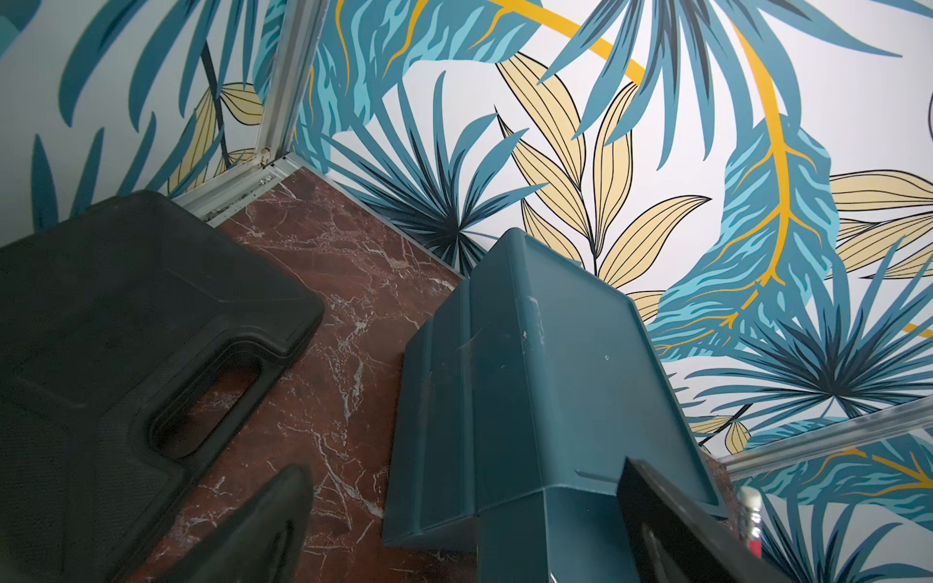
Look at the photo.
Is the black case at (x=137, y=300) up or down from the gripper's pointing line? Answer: down
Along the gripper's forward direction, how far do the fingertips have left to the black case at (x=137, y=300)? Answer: 149mm
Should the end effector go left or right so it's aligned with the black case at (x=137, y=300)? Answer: left
